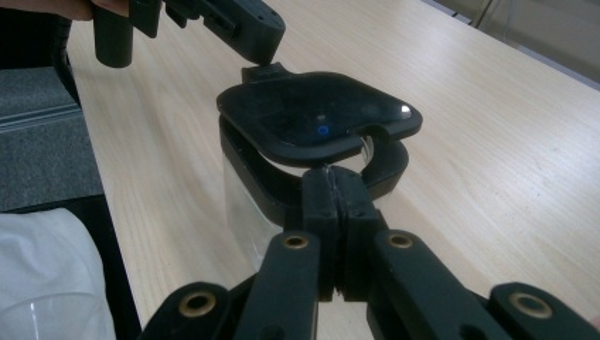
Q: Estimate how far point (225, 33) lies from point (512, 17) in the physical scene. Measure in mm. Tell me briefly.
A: Taking depth into account, point (512, 17) and point (225, 33) are 1707 mm apart.
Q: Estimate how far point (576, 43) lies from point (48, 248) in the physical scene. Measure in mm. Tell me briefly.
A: Taking depth into account, point (48, 248) and point (576, 43) are 1768 mm apart.
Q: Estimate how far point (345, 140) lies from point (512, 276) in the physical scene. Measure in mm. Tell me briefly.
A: Taking depth into account, point (512, 276) and point (345, 140) are 167 mm apart.
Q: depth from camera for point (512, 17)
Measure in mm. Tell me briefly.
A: Point (512, 17) appears at a camera distance of 1387 mm.
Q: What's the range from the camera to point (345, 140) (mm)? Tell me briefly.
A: Point (345, 140) is at a depth of 129 mm.
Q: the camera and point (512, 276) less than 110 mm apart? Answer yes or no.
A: No.
